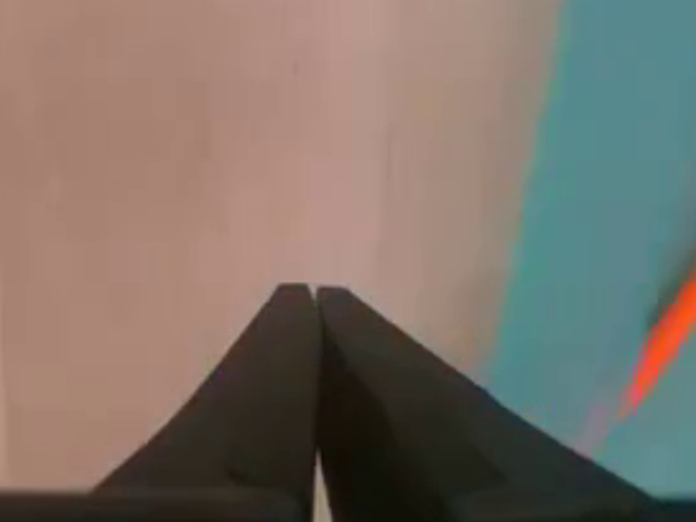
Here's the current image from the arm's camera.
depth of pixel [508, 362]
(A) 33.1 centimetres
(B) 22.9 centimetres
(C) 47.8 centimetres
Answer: (B) 22.9 centimetres
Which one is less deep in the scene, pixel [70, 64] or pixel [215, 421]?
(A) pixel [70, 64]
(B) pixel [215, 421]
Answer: (B) pixel [215, 421]
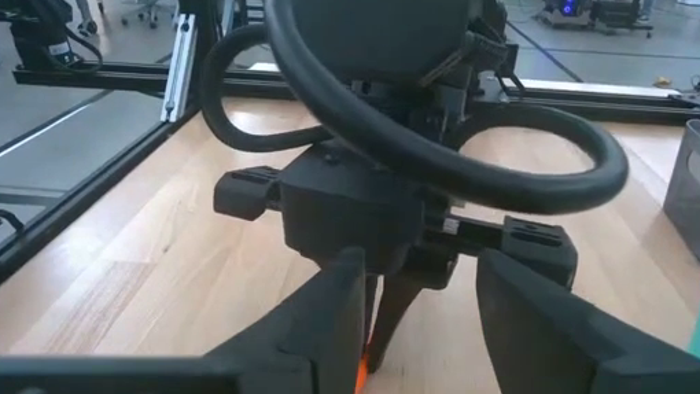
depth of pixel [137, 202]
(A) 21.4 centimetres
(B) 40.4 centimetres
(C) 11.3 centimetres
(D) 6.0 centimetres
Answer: (B) 40.4 centimetres
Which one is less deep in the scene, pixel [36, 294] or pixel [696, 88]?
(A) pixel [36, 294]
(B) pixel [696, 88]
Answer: (A) pixel [36, 294]
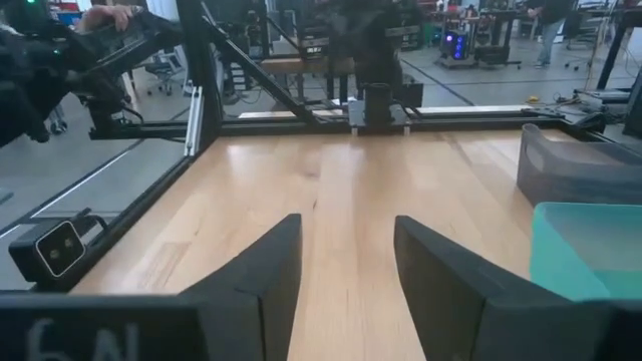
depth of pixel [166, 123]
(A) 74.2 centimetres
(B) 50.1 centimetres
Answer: (A) 74.2 centimetres
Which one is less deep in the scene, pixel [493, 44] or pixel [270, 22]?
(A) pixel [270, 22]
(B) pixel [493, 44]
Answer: (A) pixel [270, 22]
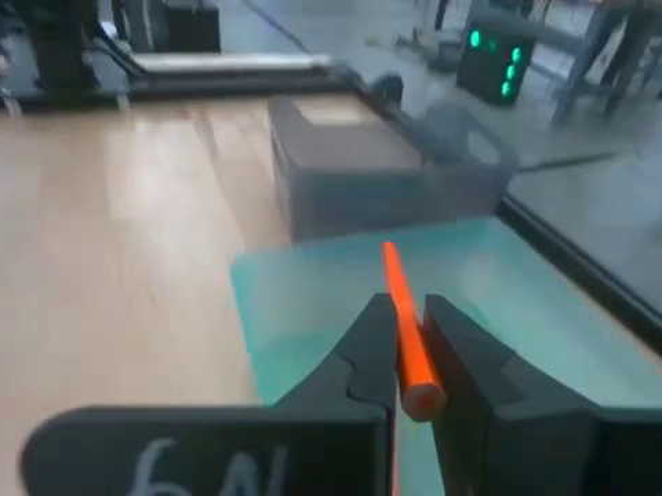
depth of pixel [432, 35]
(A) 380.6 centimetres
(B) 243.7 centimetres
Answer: (A) 380.6 centimetres
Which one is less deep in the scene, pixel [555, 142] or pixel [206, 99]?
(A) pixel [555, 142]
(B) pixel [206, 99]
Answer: (B) pixel [206, 99]
